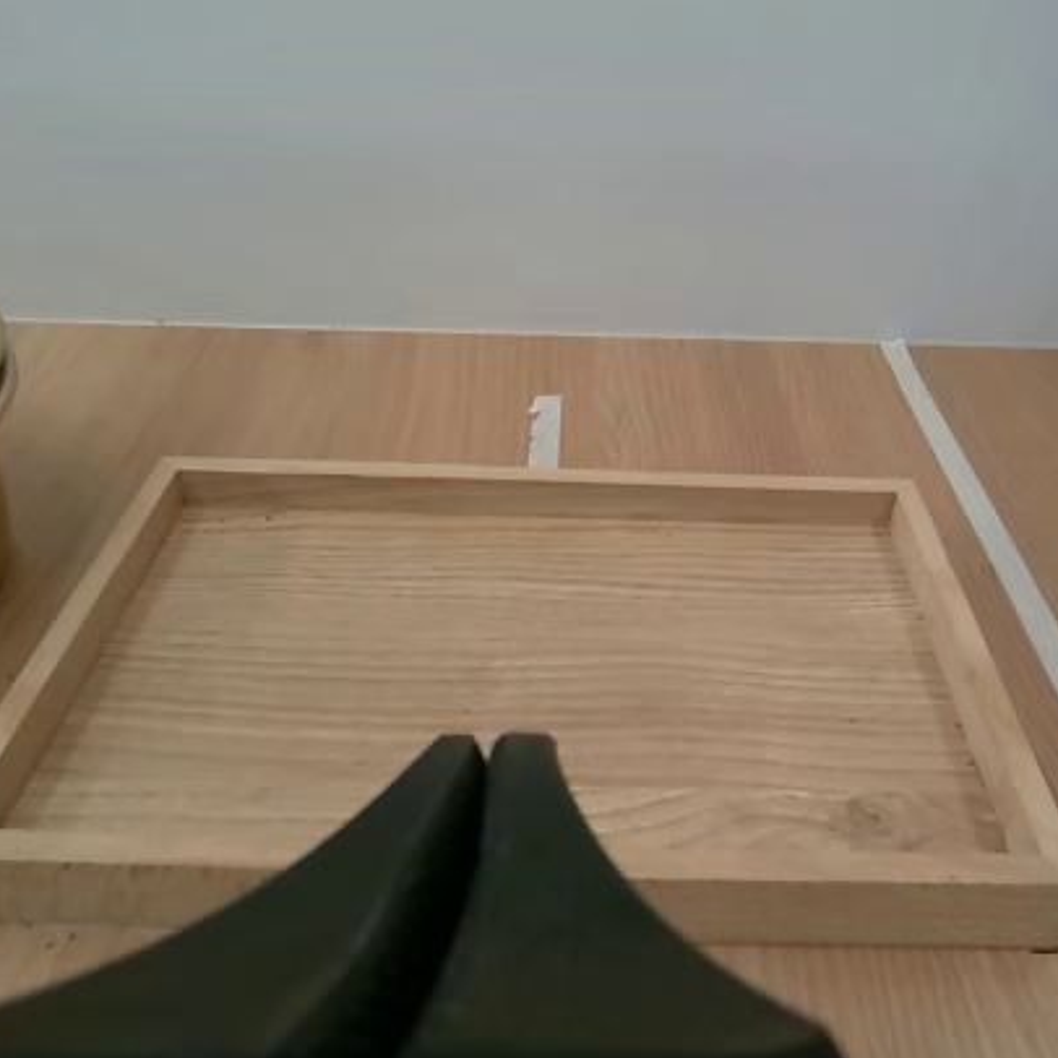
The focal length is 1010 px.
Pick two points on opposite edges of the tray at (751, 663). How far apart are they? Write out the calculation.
True span ≈ 26.1 cm
Edges: (11, 688), (1013, 716)
Apparent span = √((1013 − 11)² + (716 − 688)²) = 1002 px
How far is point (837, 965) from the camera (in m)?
0.231
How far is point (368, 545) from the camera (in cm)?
33.7
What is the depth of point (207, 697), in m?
0.280
